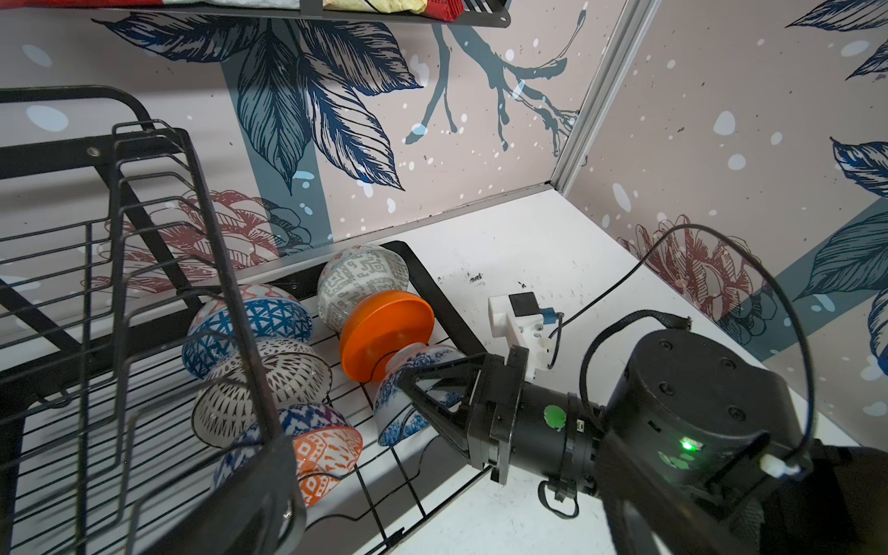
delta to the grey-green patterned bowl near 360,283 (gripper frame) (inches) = 4.4 to the left, 4.7 down, 12.4 forward
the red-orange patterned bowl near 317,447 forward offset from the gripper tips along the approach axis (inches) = 3.8
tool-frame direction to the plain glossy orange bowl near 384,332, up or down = down
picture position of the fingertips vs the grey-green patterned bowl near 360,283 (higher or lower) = lower
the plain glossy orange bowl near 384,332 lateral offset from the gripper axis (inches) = 2.6 to the left
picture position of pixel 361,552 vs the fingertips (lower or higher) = lower
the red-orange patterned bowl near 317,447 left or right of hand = left
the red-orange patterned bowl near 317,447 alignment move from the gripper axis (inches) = 3.8 to the left, 5.4 down
